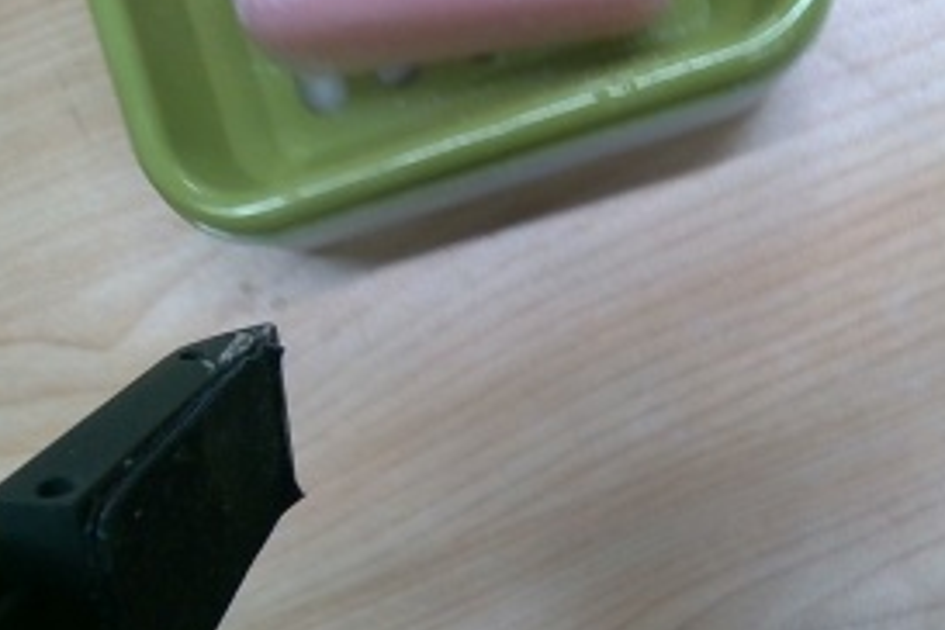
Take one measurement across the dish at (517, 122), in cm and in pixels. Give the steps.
True size ≈ 11.6 cm
Opposite edges: (115, 88), (766, 88)
Apparent size = 766 - 115 = 651 px
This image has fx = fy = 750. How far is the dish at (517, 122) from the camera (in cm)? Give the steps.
Distance from the camera = focal length * true size / apparent size = 750 * 11.6 / 651 = 13.4 cm
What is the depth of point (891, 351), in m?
0.16
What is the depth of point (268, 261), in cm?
16.9
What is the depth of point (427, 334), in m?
0.17
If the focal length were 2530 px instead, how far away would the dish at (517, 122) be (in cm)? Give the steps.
Distance from the camera = focal length * true size / apparent size = 2530 * 11.6 / 651 = 45.1 cm
